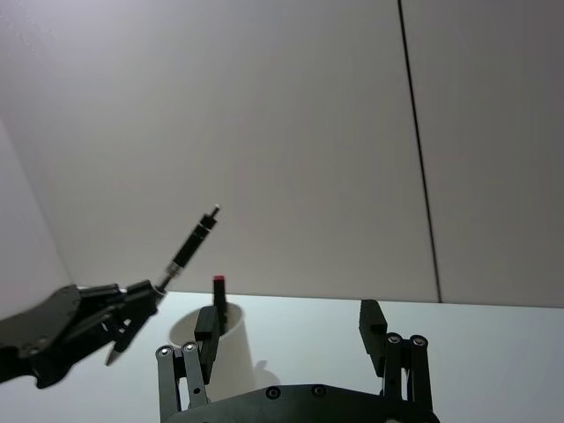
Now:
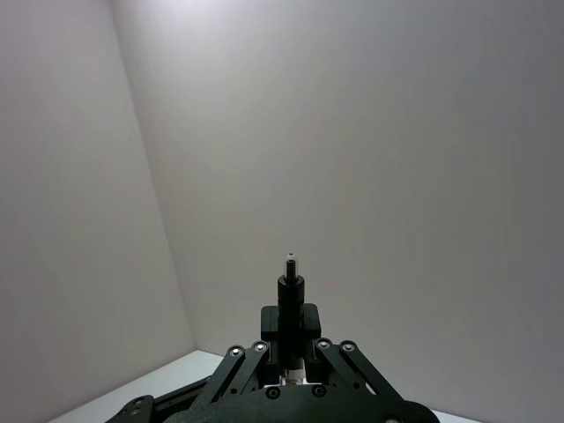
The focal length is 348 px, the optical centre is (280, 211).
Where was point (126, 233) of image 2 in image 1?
out of view
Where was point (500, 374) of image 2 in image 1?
[325, 262]
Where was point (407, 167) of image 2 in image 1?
[265, 113]
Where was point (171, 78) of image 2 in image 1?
out of view
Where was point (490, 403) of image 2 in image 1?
[318, 283]
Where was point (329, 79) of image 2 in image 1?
[200, 27]
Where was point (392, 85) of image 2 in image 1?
[254, 42]
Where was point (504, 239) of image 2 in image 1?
[329, 169]
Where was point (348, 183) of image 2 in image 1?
[218, 124]
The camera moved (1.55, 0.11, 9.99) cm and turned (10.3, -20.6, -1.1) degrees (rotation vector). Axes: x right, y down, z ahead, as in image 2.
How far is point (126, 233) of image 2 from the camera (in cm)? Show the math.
In image 1: out of view, so can't triangulate
Estimated depth ≈ 86.3 cm
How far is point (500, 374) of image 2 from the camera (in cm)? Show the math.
In image 1: (325, 262)
Lens distortion: small
Corrected for the turn = (325, 262) rotated by (-10.3, 20.6, 1.1) degrees = (469, 342)
Parallax in y = 342 − 374 = -32 px
Pixels from centre = 342 − 211 = 131 px
Depth = (focal length × move down − pixels from centre × move ahead) ÷ parallax = (348 × 0.11 − 131 × 9.99) ÷ (-32) = (38.28 − 1308.69) ÷ (-32) = -1270.41 ÷ (-32) = 39.7 cm
